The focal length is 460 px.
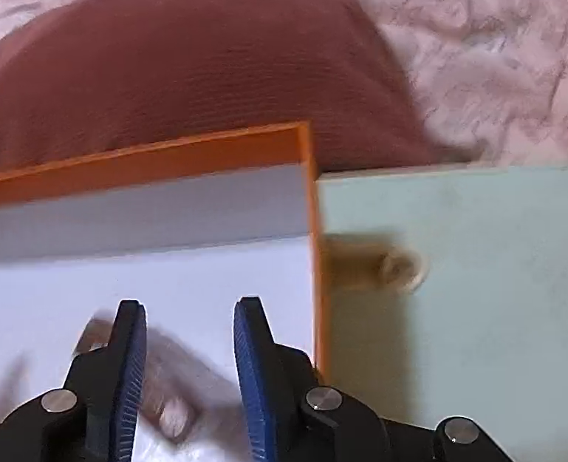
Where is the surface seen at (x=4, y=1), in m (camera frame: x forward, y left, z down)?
(0.588, 0.458, -0.390)

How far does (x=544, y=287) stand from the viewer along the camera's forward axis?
0.166 meters

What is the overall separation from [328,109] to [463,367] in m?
0.134

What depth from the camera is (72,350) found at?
0.190 metres

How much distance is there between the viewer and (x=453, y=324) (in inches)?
6.62

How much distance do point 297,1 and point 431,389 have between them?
0.212 m

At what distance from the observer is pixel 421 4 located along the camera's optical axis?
0.375m

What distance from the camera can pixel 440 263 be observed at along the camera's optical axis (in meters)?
0.183

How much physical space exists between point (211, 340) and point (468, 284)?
0.108 metres

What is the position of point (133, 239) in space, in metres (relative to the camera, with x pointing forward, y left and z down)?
(0.203, 0.070, 0.005)

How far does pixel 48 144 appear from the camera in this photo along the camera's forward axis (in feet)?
0.758

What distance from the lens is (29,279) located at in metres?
0.216

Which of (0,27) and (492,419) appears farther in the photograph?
(0,27)

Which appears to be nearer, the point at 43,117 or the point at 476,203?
the point at 476,203

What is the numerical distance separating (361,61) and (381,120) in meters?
0.039

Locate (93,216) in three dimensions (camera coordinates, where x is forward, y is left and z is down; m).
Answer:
(0.189, 0.084, -0.006)

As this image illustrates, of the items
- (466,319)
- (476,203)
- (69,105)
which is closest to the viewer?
(466,319)

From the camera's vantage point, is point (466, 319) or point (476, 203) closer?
point (466, 319)

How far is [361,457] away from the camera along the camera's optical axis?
66mm

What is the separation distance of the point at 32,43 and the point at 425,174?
250 millimetres

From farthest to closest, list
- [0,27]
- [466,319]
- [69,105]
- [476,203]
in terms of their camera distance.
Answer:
[0,27] > [69,105] > [476,203] > [466,319]

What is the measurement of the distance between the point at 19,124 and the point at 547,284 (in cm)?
28.9

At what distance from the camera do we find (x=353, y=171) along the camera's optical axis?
222 mm
